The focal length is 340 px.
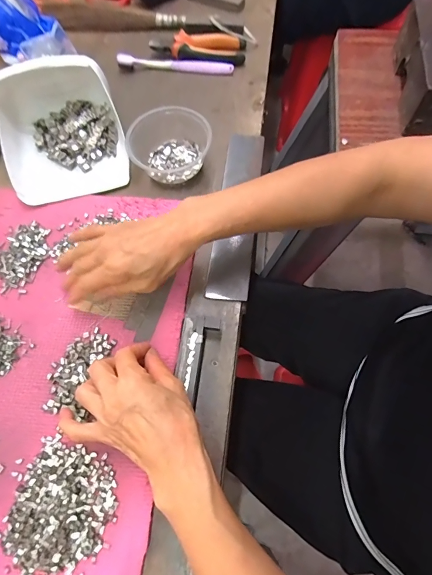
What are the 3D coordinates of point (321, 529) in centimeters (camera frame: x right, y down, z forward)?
(14.8, 34.1, 47.9)

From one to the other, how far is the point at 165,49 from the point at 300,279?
0.512 m

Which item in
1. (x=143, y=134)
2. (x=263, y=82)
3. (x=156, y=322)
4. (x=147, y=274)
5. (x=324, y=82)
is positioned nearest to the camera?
(x=147, y=274)

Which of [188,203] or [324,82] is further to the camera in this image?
[324,82]

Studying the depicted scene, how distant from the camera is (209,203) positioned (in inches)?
13.03

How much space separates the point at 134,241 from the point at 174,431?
6.78 inches

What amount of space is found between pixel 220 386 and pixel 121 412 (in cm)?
11.6

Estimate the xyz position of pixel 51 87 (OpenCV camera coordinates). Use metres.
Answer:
(-0.233, -0.284, 0.482)

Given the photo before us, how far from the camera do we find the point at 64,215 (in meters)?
0.438

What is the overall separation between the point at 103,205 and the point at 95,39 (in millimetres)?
345

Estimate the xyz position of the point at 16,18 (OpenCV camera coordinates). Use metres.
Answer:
(-0.293, -0.395, 0.500)

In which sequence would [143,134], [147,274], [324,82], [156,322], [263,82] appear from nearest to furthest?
[147,274] < [156,322] < [143,134] < [263,82] < [324,82]

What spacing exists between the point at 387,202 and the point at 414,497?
0.263 meters

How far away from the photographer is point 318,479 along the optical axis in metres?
0.521

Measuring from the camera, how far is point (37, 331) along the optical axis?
0.382m

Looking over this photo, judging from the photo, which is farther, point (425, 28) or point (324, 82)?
point (324, 82)

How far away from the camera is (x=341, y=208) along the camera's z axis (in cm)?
34.7

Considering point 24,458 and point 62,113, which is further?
point 62,113

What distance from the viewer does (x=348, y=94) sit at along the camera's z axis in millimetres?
550

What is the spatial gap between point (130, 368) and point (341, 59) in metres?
0.633

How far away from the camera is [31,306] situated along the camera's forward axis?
1.291 feet

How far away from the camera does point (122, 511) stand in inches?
12.28

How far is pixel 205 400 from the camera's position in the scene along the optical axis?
0.356 meters
